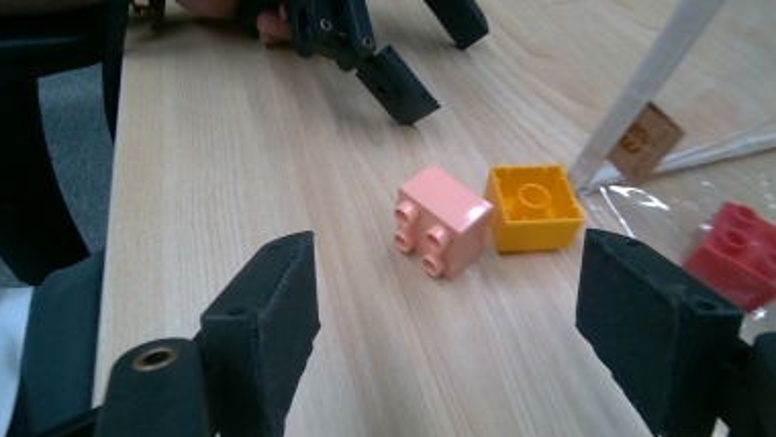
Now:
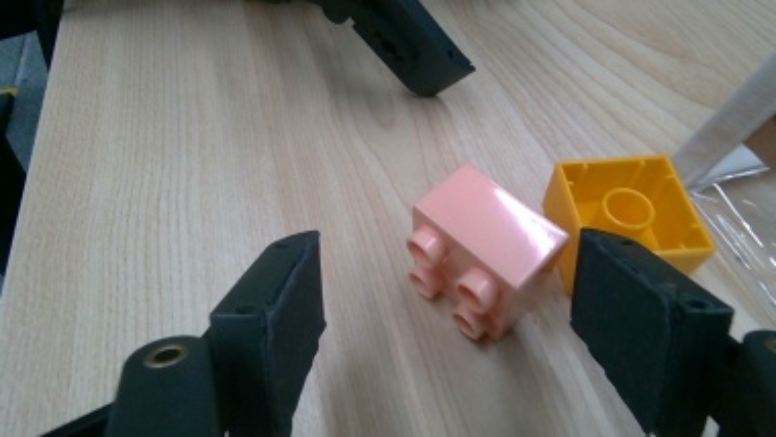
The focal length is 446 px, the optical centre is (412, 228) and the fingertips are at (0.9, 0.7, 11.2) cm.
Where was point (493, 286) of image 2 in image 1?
[447, 234]
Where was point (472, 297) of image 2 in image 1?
[435, 241]
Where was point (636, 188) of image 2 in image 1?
[540, 184]
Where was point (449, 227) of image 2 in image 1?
[421, 200]
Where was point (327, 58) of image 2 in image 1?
[333, 95]
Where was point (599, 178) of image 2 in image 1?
[518, 178]
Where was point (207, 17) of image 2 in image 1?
[239, 60]
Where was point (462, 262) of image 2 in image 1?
[429, 222]
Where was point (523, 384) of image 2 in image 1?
[467, 306]
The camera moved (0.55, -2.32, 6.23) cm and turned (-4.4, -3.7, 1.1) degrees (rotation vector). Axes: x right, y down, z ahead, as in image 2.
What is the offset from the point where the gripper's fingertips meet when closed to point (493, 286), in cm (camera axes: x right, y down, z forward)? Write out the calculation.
Match in image 1: (447, 234)
Lens distortion: small
With the camera's turn undone = (447, 234) rotated by (4.4, 3.7, -1.1) degrees = (476, 199)
Shift in y = 199 − 286 = -87 px
Pixels from centre = 199 − 228 = -29 px
Depth = (focal length × move down − pixels from centre × move ahead) / shift = (446 × (-2.32) − (-29) × 6.23) / (-87) = (-1034.72 − (-180.67)) / (-87) = -854.05 / (-87) = 9.8 cm
Right of the camera = (x − centre x) × depth / focal length = (493 − 412) × 9.8 / 446 = 1.8 cm
Down from the camera = (y − centre y) × depth / focal length = (286 − 228) × 9.8 / 446 = 1.3 cm
Offset = (right, down, depth) − fingertips = (1.8, 1.3, 9.8) − (0.9, 0.7, 11.2) = (0.9, 0.6, -1.4) cm
Would closing now pinch that exact spot? yes
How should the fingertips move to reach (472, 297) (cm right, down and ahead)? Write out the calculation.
Match in image 1: (435, 241)
Lens distortion: small
With the camera's turn undone = (435, 241) rotated by (4.4, 3.7, -1.1) degrees = (464, 206)
Shift in y = 206 − 297 = -91 px
Pixels from centre = 206 − 228 = -22 px
Depth = (focal length × move down − pixels from centre × move ahead) / shift = (446 × (-2.32) − (-22) × 6.23) / (-91) = (-1034.72 − (-137.06)) / (-91) = -897.66 / (-91) = 9.9 cm
Right of the camera = (x − centre x) × depth / focal length = (472 − 412) × 9.9 / 446 = 1.3 cm
Down from the camera = (y − centre y) × depth / focal length = (297 − 228) × 9.9 / 446 = 1.5 cm
Offset = (right, down, depth) − fingertips = (1.3, 1.5, 9.9) − (0.9, 0.7, 11.2) = (0.4, 0.8, -1.3) cm
Would closing now pinch that exact spot? yes
